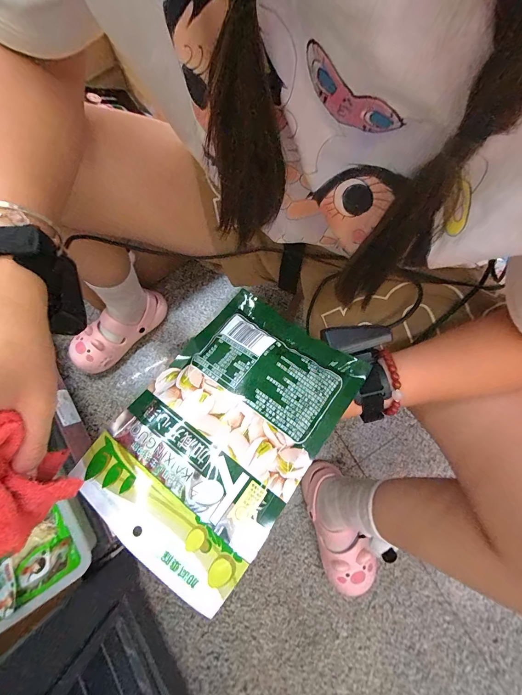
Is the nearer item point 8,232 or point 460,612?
point 8,232

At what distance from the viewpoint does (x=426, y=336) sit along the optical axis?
1.237 ft

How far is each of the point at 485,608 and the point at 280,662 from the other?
1.402 ft

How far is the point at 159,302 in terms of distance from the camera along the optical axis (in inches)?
29.53

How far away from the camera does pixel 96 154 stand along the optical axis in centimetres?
33.0

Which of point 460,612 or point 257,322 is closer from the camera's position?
point 257,322

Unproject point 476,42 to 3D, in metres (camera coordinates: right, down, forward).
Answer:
(0.083, -0.118, 0.122)

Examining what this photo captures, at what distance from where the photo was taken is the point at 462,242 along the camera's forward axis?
195 mm

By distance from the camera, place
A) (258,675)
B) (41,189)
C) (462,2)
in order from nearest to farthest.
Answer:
1. (462,2)
2. (41,189)
3. (258,675)

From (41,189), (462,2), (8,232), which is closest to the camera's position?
(462,2)

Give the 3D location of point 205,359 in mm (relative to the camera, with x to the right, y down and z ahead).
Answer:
(-54, 12, 306)

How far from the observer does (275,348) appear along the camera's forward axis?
309mm

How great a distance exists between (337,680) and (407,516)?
17.90 inches

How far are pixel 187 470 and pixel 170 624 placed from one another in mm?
576

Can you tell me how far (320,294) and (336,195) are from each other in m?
0.204

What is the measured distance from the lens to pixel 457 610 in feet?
2.100

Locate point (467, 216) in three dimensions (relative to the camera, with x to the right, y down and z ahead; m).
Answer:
(0.125, -0.079, 0.191)

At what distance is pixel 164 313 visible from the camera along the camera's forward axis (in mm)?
775

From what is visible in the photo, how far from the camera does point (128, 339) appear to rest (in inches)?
29.07

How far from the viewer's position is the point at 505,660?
0.614 metres

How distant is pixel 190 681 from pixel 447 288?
0.811 meters

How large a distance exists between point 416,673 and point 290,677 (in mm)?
243

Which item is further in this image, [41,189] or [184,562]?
[41,189]
